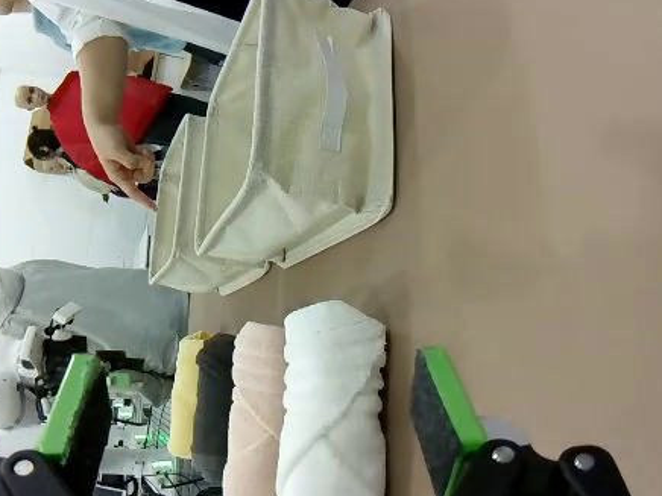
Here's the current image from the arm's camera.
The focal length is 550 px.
[request] How distant is the spot at <64, 417> from the white towel @ <330, 437>?
[reply] About 321 millimeters.
[request] How far from the camera would you say the white towel @ <330, 437> is?
[reply] About 399 millimeters.
[request] How far does the camera sit from the spot at <52, 229>?
[reply] About 4237 millimeters.
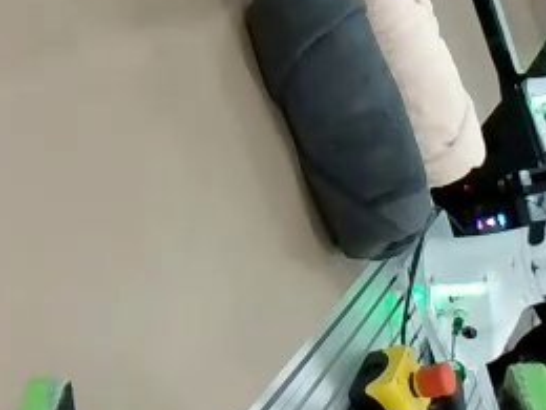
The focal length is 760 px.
[request] How distant is the spot at <414, 118> from the grey towel @ <339, 106>?
[reply] About 183 millimeters.
[request] How far from the camera would you say the grey towel @ <339, 106> is?
[reply] About 489 millimeters.
[request] How far does the camera sit from the spot at <1, 13>?
[reply] About 319 millimeters.
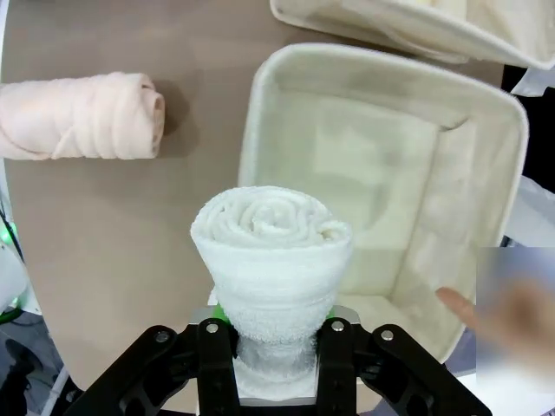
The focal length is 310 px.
[request] How distant is the spot at <177, 360> from the white towel @ <271, 251>?
[reply] About 50 millimeters.
[request] How far from the camera would you say the spot at <177, 360> is?
[reply] About 96 millimeters.
[request] How far does the camera sit from the spot at <71, 14>?
[reply] About 228 millimeters.
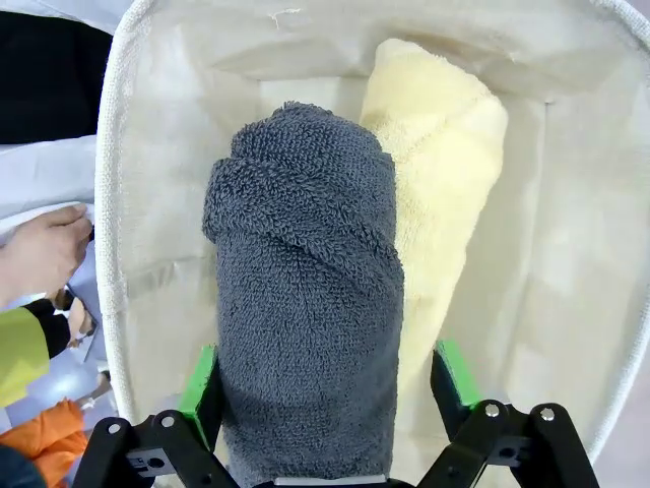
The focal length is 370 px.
[request] How distant is the dark grey towel @ <305, 304> from the spot at <558, 116>?
[reply] About 204 millimeters.
[request] How far from the camera would you say the pale yellow towel @ <436, 194> is?
[reply] About 163 millimeters.
[request] How far does the camera sit from the dark grey towel @ <305, 304>?
[reply] About 93 millimeters.
